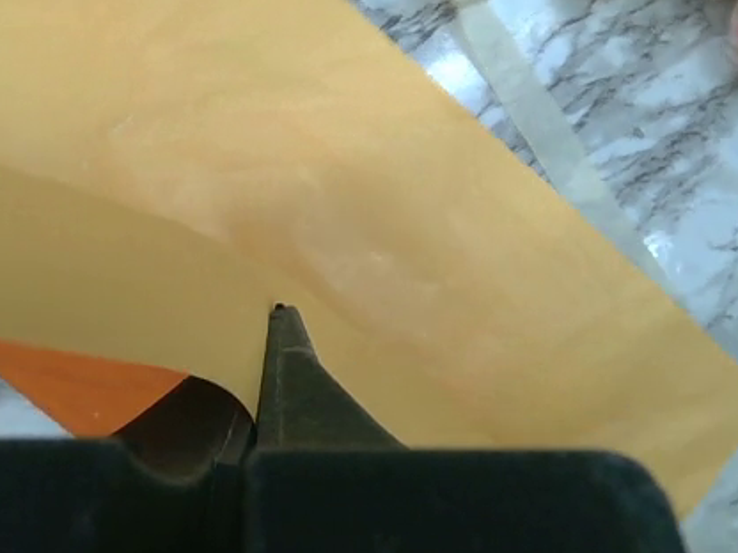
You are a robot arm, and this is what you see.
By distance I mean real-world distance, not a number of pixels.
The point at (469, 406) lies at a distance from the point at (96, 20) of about 272 millimeters.
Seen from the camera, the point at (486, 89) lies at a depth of 373 millimeters.
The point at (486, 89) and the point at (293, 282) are 146 millimeters apart.
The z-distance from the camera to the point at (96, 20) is 318 millimeters.
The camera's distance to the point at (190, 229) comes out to 337 millimeters.
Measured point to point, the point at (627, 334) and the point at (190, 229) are 241 millimeters apart.
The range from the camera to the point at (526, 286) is 380 millimeters.
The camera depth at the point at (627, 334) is 394 millimeters.
